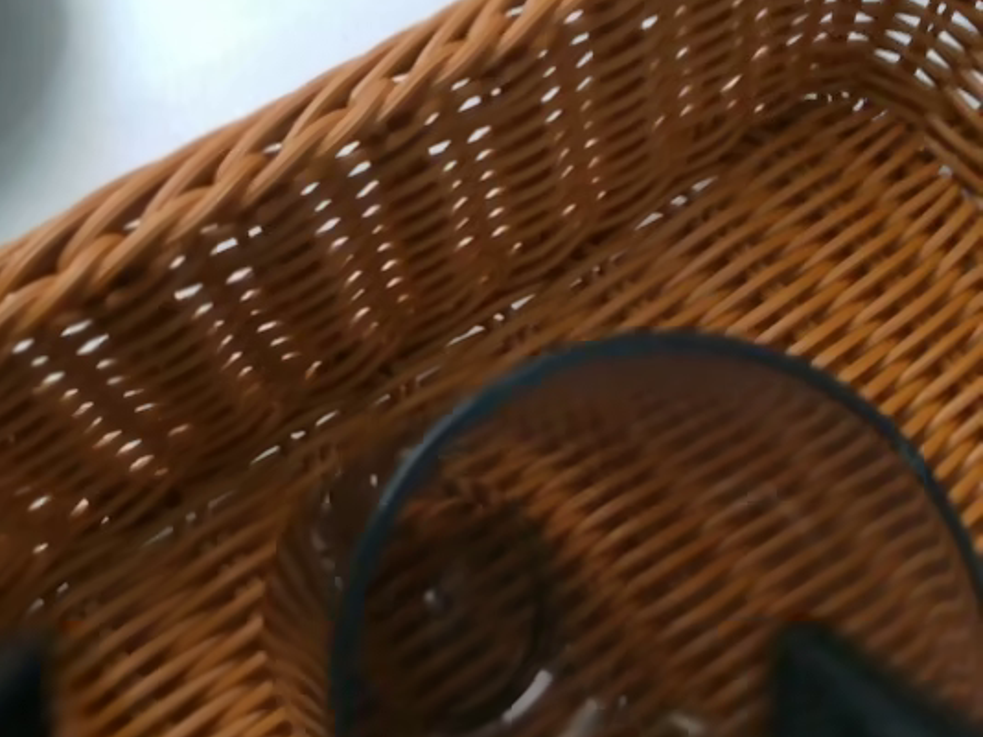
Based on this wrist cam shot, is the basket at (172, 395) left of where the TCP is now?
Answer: yes
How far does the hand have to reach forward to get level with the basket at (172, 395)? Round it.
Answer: about 7 cm
